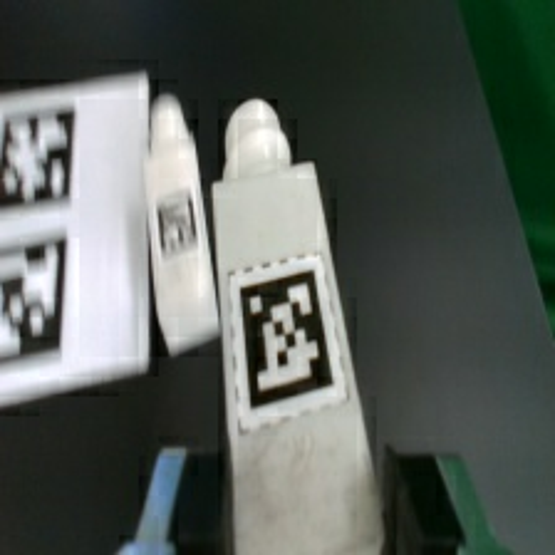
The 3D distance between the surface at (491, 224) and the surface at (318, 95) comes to 132 mm.
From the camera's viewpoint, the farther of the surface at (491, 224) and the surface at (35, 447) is the surface at (491, 224).
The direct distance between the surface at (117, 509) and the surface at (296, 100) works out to 193 mm.
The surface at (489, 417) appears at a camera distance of 231 mm.
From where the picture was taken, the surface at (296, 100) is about 293 mm away.
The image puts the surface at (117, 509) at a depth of 208 mm.
